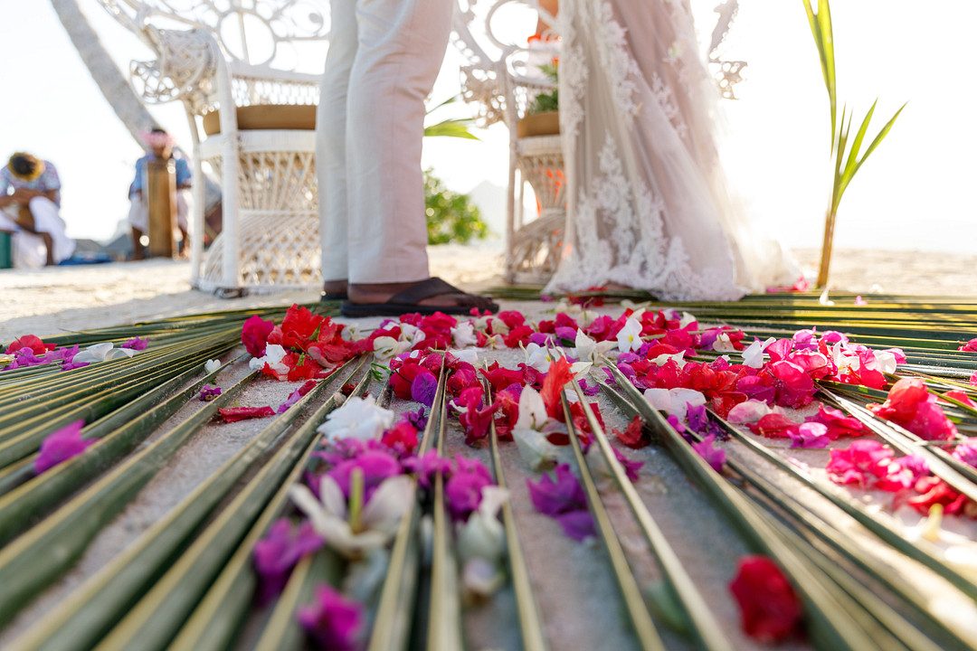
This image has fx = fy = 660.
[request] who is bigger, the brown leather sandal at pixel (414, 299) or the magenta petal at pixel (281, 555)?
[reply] The brown leather sandal
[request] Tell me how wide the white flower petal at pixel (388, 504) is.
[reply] About 2.1 centimeters
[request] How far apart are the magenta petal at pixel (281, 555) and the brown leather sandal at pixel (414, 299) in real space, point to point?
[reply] About 68.7 centimeters
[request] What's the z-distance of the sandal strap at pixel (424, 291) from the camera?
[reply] About 104.4 centimeters
